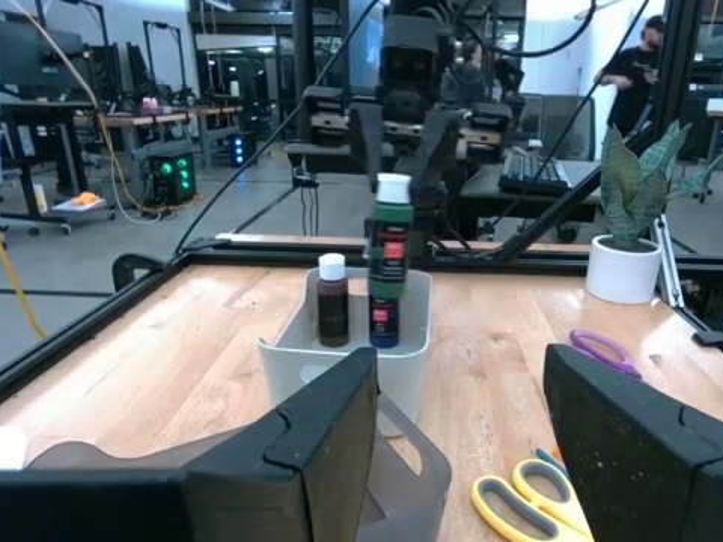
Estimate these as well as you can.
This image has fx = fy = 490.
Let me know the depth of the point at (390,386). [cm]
That's 37.4 cm.

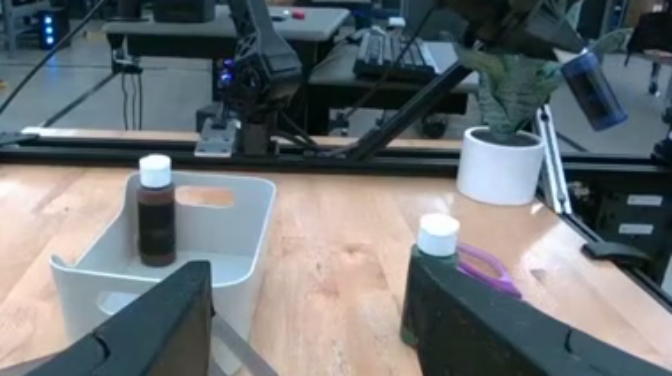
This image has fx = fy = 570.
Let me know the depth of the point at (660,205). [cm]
That's 85.1 cm.

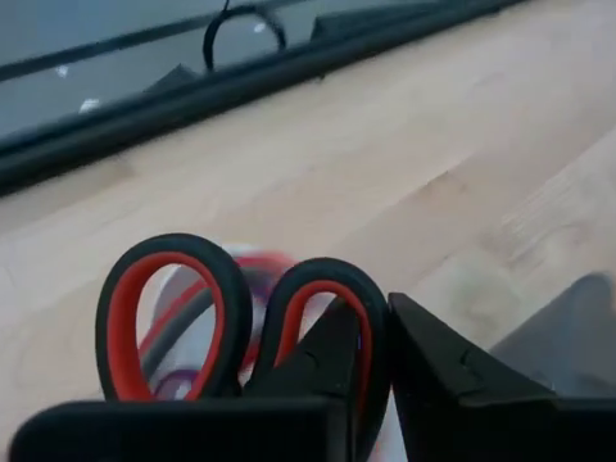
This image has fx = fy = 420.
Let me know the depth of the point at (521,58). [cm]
That's 37.0 cm.

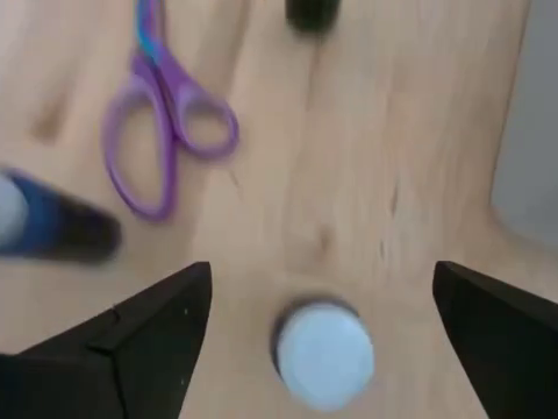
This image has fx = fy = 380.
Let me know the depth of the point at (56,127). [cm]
That's 22.9 cm.

